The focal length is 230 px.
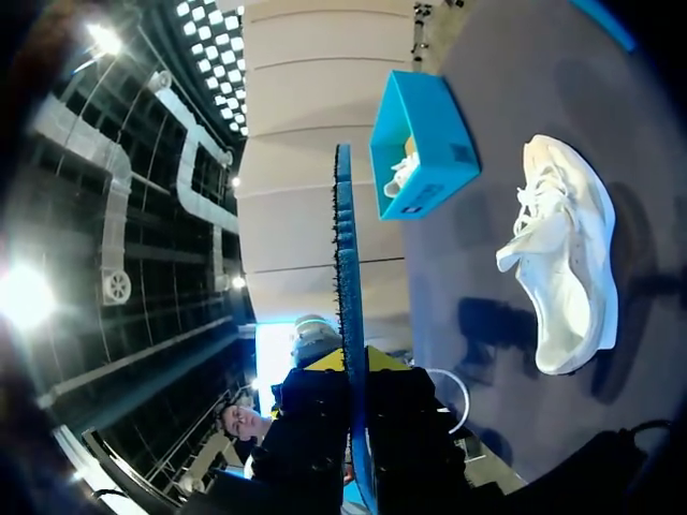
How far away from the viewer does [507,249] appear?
0.17 m

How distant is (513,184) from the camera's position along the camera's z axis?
0.997 ft

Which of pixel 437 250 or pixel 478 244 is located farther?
pixel 437 250

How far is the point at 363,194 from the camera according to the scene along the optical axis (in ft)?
6.08

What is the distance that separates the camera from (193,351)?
416.2 centimetres

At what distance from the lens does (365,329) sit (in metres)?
2.05

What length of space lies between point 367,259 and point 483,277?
1.54m

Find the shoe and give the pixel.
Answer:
(564, 259)

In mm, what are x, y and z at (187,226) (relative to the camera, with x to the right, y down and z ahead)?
(-4060, -875, 4169)

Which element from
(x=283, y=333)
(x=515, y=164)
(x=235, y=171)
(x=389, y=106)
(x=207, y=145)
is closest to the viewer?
(x=515, y=164)

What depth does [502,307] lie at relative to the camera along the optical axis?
368mm

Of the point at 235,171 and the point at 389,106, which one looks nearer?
the point at 389,106

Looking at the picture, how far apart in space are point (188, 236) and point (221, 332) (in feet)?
9.45

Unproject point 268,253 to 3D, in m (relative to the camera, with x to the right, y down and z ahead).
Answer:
(-0.789, -0.089, 1.870)

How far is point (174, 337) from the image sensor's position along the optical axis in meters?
3.58

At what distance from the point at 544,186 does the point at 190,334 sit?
6.09 meters

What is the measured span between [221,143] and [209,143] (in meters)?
0.49

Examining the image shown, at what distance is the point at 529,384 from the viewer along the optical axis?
271 mm
